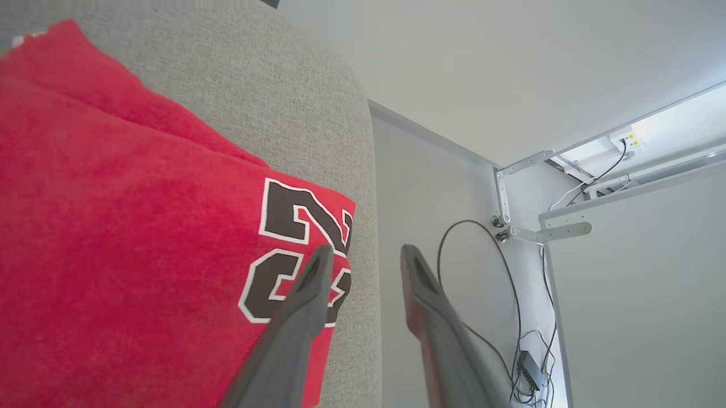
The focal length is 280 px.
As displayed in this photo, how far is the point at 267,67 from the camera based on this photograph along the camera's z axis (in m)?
0.281

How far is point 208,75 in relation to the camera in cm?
23.4

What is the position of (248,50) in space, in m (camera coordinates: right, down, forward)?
(-0.110, -0.151, 0.273)

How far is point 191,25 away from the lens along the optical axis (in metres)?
0.241

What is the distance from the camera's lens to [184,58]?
22.5 cm

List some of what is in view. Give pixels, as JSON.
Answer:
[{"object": "garment", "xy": [141, 226]}]

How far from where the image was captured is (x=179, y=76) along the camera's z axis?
217 millimetres

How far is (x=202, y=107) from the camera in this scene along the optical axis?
220 millimetres

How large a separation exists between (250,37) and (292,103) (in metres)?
0.079

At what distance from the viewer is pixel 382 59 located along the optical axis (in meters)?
0.663

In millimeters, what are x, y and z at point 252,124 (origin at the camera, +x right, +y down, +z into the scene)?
(-95, -69, 245)

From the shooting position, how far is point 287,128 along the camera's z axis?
0.882 feet

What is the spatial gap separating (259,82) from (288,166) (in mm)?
91
